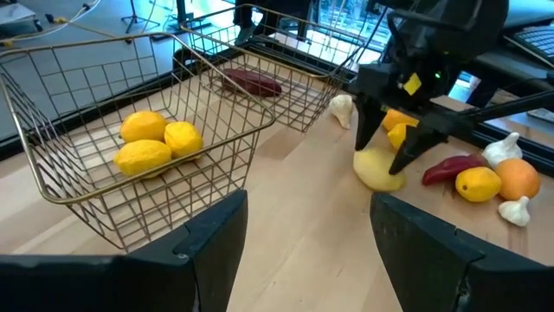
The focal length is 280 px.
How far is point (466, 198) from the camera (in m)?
0.416
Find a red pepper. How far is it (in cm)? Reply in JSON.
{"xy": [445, 170], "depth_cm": 43.5}
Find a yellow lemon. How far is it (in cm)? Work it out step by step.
Location: (183, 138)
Endpoints: (166, 143), (197, 132)
Apparent size = sqrt((197 - 166)**2 + (143 - 132)**2) = 33 px
Physical size ~ 4.5 cm
Depth = focal length * physical size / apparent size = 280 * 4.5 / 33 = 38.2 cm
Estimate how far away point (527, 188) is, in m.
0.403
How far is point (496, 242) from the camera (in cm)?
37.8
